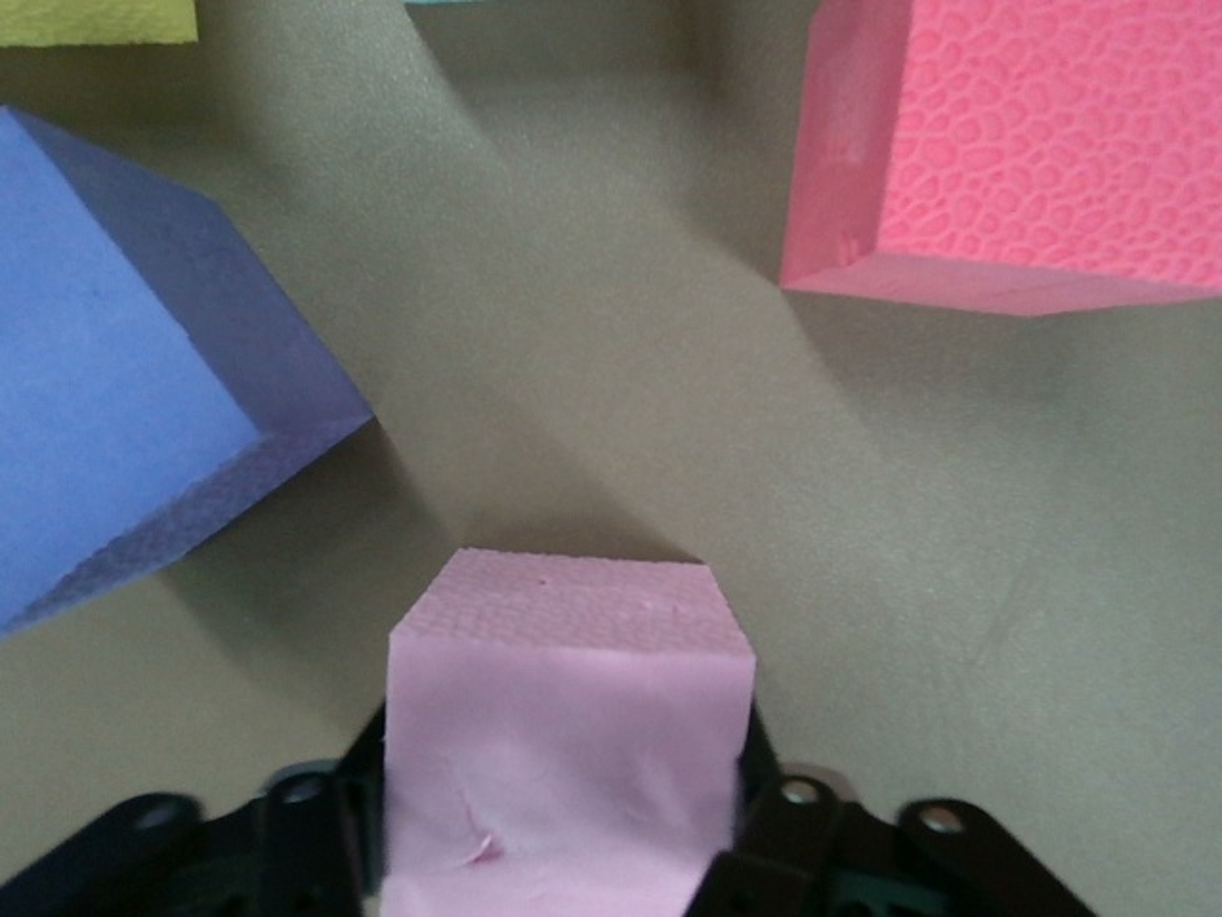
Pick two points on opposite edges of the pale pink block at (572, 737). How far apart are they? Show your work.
Real span ≈ 5.9 cm
Endpoints: (388, 731), (741, 744)
Span in the image = sqrt((741 - 388)^2 + (744 - 731)^2) = 353 px
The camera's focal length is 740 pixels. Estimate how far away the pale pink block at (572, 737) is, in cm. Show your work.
Depth = focal length * real span / span in the image = 740 * 5.9 / 353 = 12.4 cm
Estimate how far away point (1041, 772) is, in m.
0.189
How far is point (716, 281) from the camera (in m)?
0.171
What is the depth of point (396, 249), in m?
0.168
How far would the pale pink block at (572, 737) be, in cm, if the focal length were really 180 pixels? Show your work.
Depth = focal length * real span / span in the image = 180 * 5.9 / 353 = 3.0 cm
